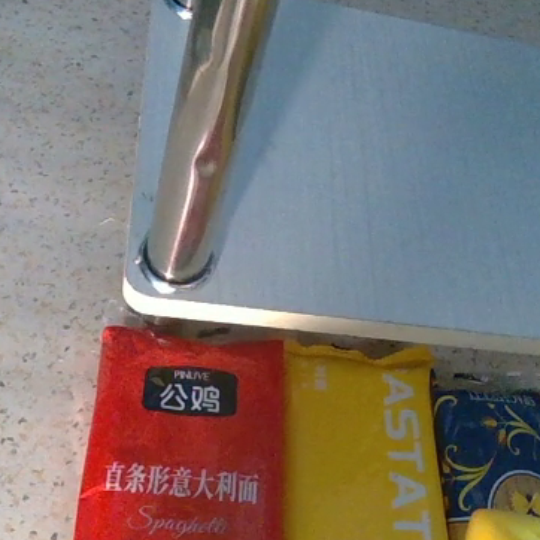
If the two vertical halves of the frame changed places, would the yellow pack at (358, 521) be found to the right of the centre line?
no
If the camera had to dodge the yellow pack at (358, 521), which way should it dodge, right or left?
left
